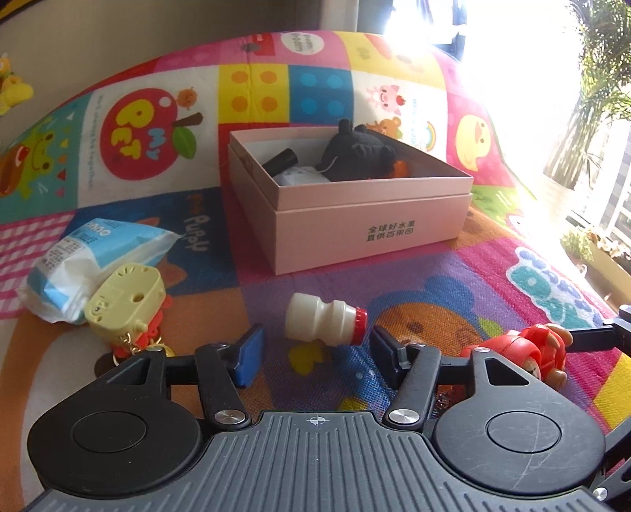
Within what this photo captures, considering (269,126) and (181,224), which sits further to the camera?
(269,126)

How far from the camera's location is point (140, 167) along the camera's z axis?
0.317m

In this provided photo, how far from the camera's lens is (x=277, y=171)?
0.331m

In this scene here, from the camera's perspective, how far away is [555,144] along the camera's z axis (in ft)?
3.802

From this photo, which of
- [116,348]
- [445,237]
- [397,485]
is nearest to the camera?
[397,485]

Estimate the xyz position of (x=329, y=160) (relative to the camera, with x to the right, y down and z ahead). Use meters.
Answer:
(0.016, -0.115, 0.328)

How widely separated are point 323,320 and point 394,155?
0.819ft

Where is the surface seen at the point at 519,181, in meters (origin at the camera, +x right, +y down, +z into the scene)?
(0.471, -0.184, 0.547)

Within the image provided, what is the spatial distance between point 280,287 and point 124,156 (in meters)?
0.287

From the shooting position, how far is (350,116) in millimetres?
405

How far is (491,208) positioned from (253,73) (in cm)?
44.5

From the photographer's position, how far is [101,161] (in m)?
0.293

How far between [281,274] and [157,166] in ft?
0.809

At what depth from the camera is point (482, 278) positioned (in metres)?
0.233

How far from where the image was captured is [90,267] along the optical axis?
0.147 m

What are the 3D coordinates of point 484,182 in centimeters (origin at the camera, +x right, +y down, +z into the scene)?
(34.1, -15.8, 51.0)

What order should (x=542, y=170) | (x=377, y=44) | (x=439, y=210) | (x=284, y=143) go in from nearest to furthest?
(x=439, y=210)
(x=284, y=143)
(x=377, y=44)
(x=542, y=170)

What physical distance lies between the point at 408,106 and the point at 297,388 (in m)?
0.468

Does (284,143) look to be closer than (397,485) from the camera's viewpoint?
No

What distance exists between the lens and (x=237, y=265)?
223mm

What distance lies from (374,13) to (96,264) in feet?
3.693

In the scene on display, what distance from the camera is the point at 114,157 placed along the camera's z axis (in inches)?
11.82

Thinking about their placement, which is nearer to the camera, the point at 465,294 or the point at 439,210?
the point at 465,294
